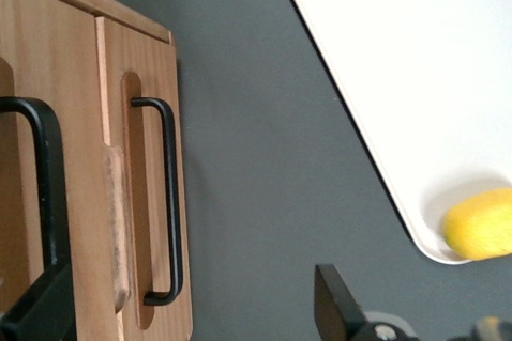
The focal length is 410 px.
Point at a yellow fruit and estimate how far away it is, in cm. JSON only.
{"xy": [499, 221], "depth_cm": 34.3}
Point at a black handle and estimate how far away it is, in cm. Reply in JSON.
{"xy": [153, 298], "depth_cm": 33.6}
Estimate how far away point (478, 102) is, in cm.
38.1
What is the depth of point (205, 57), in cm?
44.9
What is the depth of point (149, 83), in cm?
37.5
